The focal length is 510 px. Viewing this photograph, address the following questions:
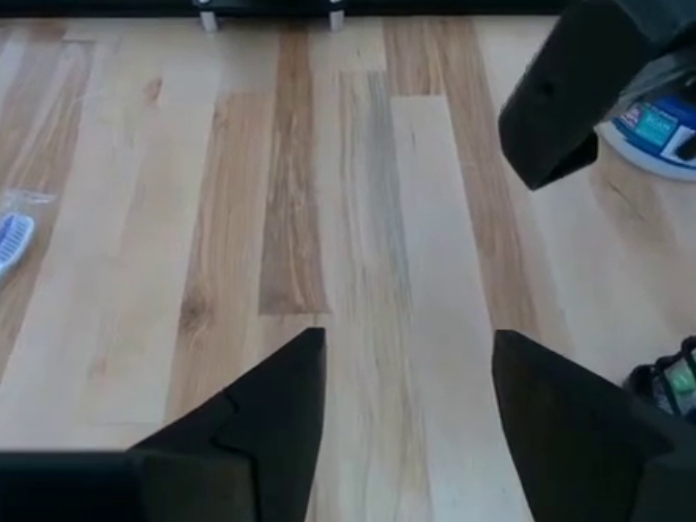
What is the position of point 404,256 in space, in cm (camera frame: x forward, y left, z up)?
(31.4, -3.5, 0.3)

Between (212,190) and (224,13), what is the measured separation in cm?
18.2

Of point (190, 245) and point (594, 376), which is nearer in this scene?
point (594, 376)

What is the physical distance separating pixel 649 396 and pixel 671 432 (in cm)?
22.0

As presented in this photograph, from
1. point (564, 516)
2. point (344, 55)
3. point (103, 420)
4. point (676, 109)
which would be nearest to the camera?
point (564, 516)

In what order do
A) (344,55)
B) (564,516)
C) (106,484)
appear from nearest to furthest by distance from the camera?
(106,484)
(564,516)
(344,55)

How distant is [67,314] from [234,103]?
19.2 cm

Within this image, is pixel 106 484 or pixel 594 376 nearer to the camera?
pixel 106 484

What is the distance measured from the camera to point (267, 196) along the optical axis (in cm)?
33.9

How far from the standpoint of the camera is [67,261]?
0.31 meters

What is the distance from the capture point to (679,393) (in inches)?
9.00

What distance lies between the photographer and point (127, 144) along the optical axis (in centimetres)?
36.4

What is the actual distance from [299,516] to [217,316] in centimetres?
22.0

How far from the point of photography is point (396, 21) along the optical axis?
445mm

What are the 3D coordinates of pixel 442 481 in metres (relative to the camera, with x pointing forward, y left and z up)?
(0.243, -0.046, -0.106)

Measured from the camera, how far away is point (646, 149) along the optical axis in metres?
0.34

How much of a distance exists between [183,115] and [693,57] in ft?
1.10

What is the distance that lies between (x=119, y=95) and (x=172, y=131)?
0.06 meters

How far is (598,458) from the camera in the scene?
0.07 metres

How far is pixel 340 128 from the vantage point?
1.225ft

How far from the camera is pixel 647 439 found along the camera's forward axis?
60 mm

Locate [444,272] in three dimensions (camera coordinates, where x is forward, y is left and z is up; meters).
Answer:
(0.307, -0.058, -0.007)

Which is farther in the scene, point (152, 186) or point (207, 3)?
point (207, 3)
